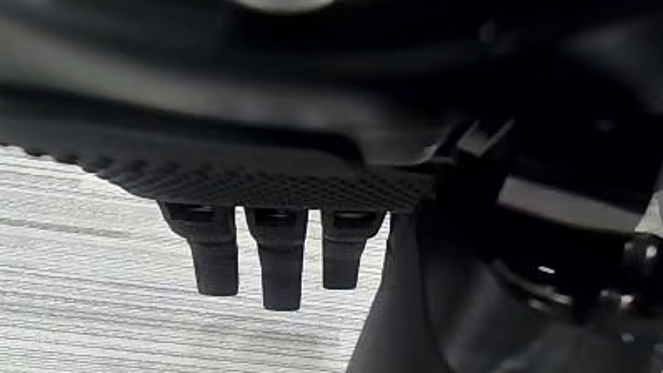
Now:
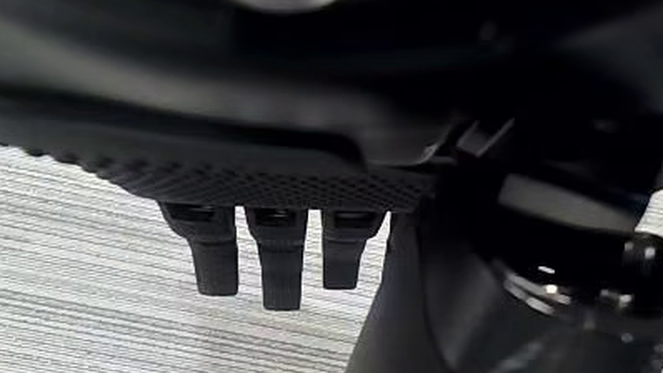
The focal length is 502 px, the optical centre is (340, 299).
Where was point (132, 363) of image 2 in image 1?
out of view
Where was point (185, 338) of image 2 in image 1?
out of view
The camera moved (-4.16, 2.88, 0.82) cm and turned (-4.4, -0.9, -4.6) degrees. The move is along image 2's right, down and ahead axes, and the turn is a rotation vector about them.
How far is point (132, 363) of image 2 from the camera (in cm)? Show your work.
Same point in image 1: out of view, so can't triangulate
Depth ≈ 55.7 cm
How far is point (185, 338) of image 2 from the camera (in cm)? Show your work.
Same point in image 1: out of view, so can't triangulate
Depth ≈ 57.3 cm
